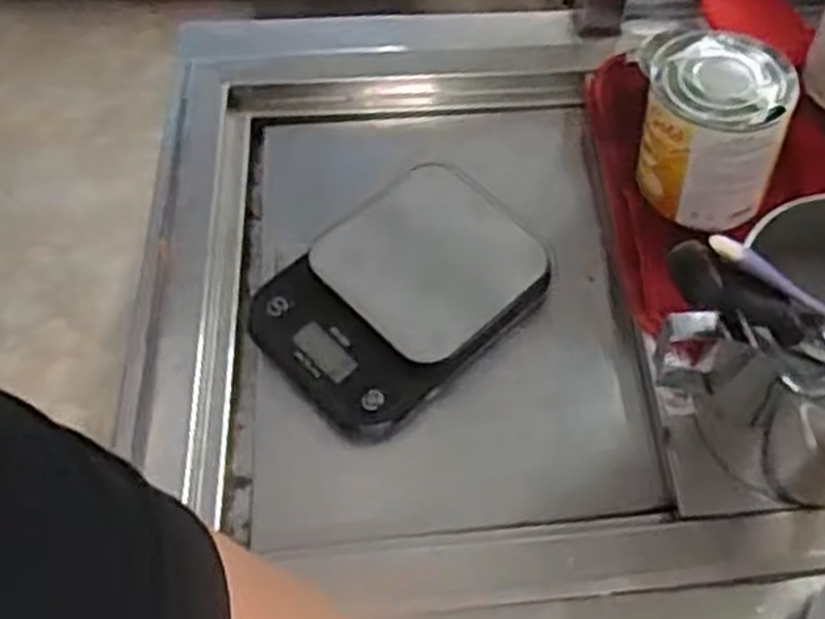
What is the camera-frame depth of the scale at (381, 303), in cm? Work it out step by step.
Edge pixels: (293, 388), (506, 207)
Actual size across the view ≈ 19.9 cm
Size in the image = sqrt((506 - 293)^2 + (388 - 207)^2) = 280 px
Focal length ≈ 940 px
Distance from the camera = focal length * actual size / size in the image = 940 * 19.9 / 280 = 66.8 cm
